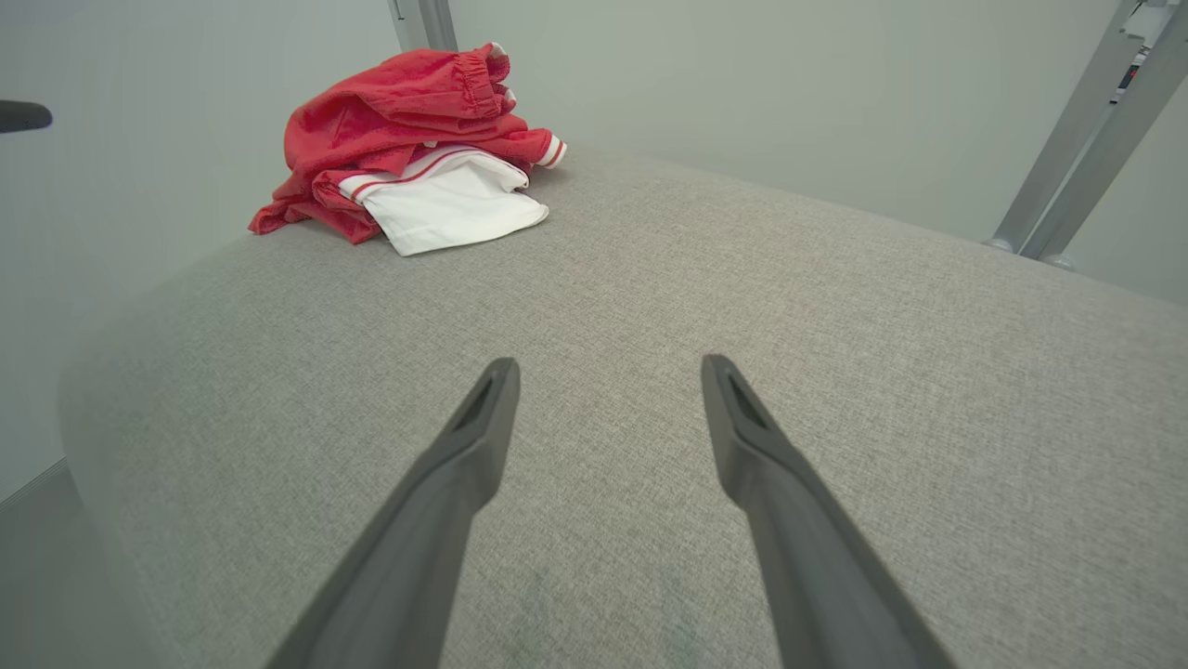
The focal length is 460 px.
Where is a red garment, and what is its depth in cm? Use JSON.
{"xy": [431, 96], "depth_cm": 32.0}
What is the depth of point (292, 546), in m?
0.201
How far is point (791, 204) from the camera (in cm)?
38.1
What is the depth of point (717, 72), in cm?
65.0
